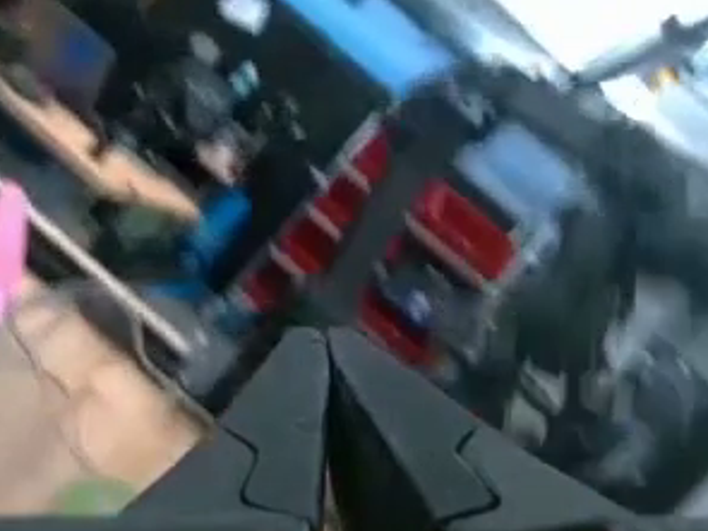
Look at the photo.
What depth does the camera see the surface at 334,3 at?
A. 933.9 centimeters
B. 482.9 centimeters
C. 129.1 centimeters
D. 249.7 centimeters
B
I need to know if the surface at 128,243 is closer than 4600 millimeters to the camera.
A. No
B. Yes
B
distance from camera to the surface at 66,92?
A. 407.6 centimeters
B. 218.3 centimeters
B
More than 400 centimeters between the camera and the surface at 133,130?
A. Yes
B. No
B
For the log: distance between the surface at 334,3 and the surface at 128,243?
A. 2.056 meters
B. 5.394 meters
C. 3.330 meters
C
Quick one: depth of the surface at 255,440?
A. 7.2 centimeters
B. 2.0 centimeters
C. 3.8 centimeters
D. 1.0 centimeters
A
